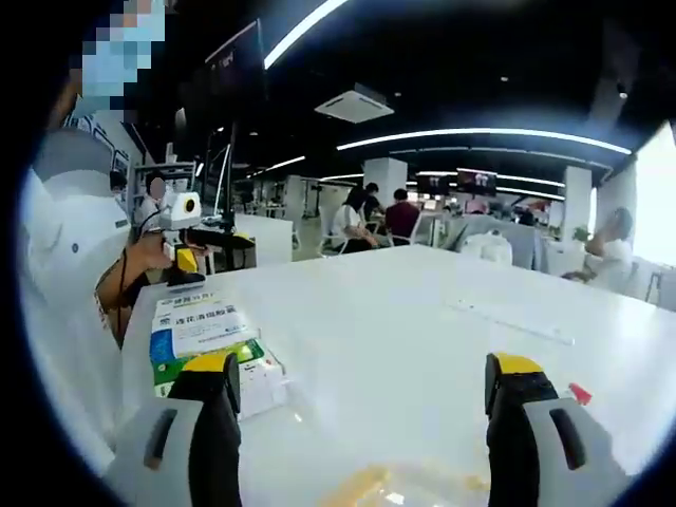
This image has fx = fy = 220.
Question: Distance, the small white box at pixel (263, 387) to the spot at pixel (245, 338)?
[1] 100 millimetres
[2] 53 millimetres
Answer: [2]

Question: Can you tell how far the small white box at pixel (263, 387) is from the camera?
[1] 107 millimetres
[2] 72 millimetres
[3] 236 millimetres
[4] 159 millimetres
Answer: [4]

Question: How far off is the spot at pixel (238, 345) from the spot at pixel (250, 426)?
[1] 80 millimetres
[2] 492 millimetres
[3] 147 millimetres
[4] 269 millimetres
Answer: [1]

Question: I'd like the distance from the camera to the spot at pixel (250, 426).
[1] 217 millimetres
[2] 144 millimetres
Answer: [2]

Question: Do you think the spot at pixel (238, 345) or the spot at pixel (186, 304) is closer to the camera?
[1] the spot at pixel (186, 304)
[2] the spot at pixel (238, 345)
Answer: [2]

